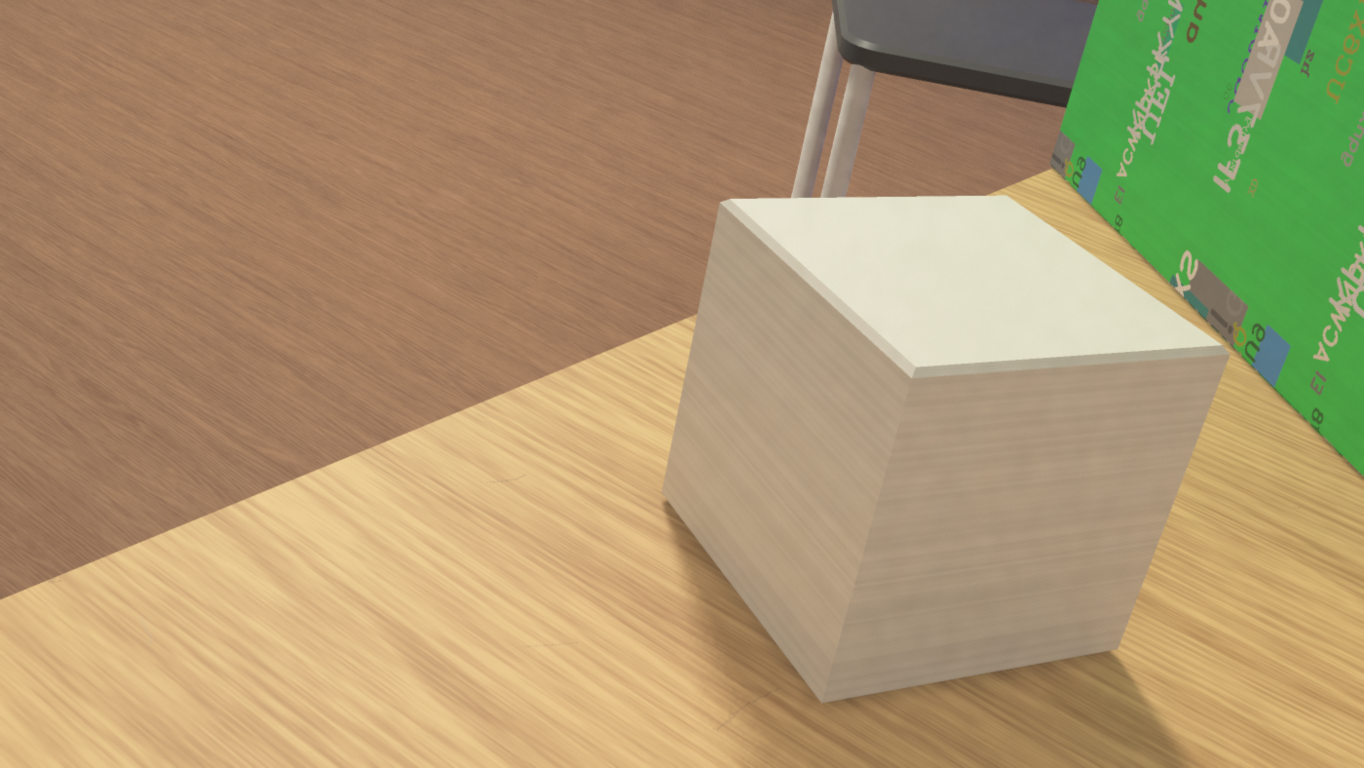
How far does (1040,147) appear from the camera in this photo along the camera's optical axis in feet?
10.02

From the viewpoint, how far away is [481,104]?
2.71m

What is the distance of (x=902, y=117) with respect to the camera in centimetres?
306.8

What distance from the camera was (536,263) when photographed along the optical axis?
2176 mm

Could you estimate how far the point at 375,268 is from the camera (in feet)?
6.81

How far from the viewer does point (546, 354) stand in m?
1.95

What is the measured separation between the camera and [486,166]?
2461 millimetres

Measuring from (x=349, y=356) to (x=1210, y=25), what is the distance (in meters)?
1.58

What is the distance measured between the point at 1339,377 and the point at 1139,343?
0.403 feet

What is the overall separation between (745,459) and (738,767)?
0.05 meters

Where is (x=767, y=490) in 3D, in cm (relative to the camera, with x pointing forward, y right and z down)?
(22.1, 1.2, 1.5)

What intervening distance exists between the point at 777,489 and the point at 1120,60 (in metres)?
0.23

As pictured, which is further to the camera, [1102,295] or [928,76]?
[928,76]

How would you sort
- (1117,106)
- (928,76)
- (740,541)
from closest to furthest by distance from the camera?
1. (740,541)
2. (1117,106)
3. (928,76)

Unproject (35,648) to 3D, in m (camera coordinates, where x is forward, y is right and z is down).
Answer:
(0.195, -0.080, 0.033)

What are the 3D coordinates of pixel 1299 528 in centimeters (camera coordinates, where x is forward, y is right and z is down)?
(27.9, 10.9, 2.5)

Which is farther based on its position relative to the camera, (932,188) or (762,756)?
(932,188)

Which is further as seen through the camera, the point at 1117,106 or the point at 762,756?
the point at 1117,106

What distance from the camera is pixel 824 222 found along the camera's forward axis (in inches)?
8.87

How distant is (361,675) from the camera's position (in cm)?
20.2

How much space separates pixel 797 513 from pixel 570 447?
0.06 metres

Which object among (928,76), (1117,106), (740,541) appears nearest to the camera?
(740,541)
